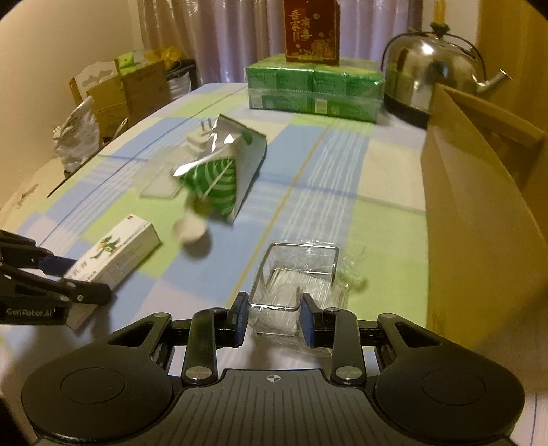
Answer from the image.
Operator: Where in the image can you see a foil pouch? Don't guess: give absent if it isn't shown.
Robot: (222, 171)
Operator: How far away from the viewer does point (238, 42) sit? [cm]
Robot: 117.6 cm
Operator: Now find how far point (283, 212) is from the cardboard container seen at (479, 192). [cm]
Don't guess: give absent if it isn't shown.
Robot: 18.7 cm
